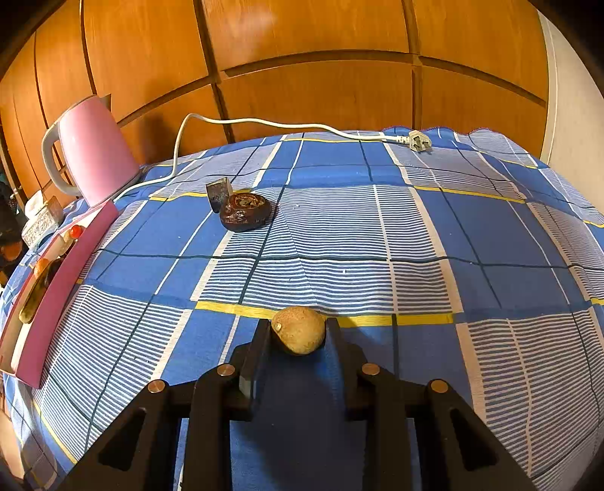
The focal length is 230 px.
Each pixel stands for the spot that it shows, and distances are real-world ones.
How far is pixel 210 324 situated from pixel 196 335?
0.01 meters

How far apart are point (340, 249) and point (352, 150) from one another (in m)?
0.21

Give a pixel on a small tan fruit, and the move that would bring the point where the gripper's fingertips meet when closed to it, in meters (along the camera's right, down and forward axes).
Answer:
(299, 329), offset (0.000, -0.006, -0.024)

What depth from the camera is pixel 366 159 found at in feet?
0.89

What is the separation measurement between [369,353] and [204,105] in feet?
1.69

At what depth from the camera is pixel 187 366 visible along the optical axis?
0.11m

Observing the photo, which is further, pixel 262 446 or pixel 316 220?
pixel 316 220

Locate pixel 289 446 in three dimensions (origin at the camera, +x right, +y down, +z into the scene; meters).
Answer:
(-0.003, 0.080, 0.078)

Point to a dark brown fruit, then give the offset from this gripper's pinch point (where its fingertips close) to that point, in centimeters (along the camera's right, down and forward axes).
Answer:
(245,211), offset (-4.4, -8.0, 5.8)

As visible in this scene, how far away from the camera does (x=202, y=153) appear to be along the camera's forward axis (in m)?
0.41

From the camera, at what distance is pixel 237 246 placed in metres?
0.18

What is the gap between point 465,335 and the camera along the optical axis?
0.10 meters

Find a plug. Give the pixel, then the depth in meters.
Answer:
[419,142], 0.274 meters

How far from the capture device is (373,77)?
0.30m

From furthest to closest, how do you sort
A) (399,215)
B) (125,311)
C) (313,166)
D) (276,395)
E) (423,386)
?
(313,166)
(399,215)
(125,311)
(276,395)
(423,386)

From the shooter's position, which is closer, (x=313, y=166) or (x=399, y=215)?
(x=399, y=215)

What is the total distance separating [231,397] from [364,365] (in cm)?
4.9

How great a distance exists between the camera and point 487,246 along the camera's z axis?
0.467ft

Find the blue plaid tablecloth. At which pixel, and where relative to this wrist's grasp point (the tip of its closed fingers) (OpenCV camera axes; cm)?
(378,234), offset (6.1, -5.9, 4.1)

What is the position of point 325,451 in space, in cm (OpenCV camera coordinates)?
(1.2, 8.0, 7.5)

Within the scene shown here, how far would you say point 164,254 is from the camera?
19.2 centimetres
